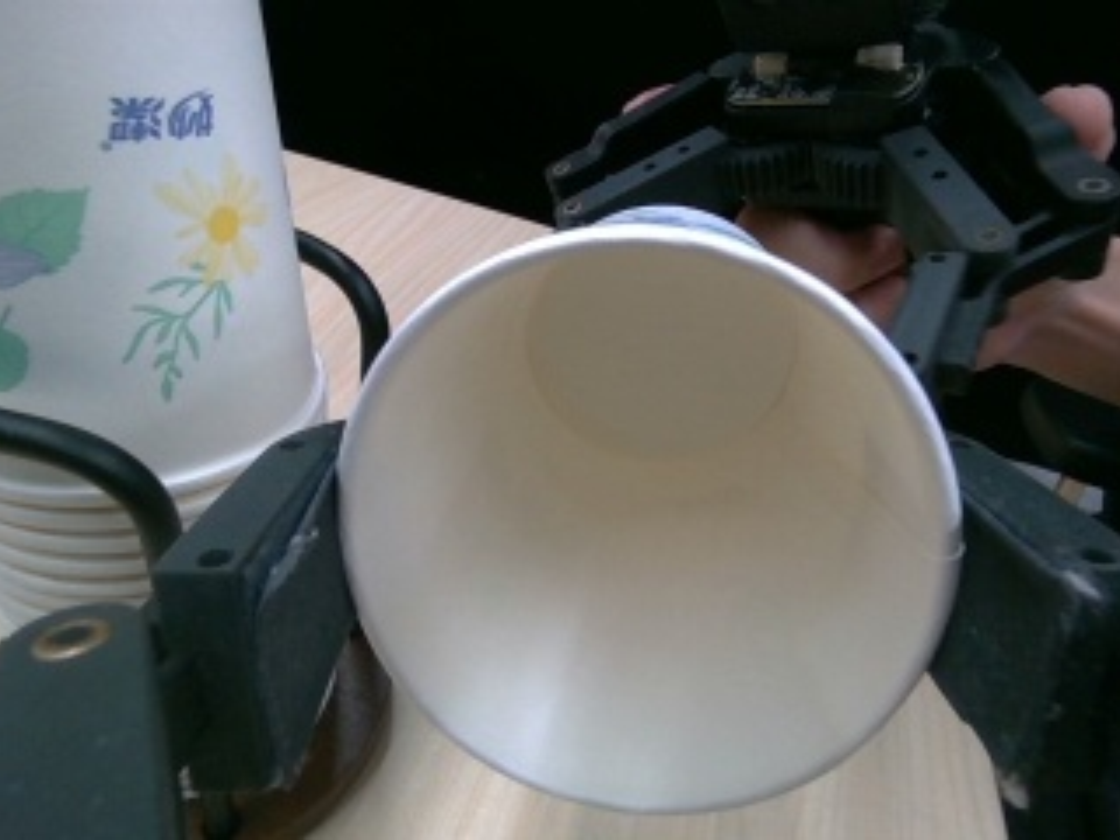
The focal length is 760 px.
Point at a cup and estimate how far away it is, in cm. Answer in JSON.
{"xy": [649, 526], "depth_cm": 12.1}
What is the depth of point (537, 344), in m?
0.131
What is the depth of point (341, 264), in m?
0.168
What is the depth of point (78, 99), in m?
0.099
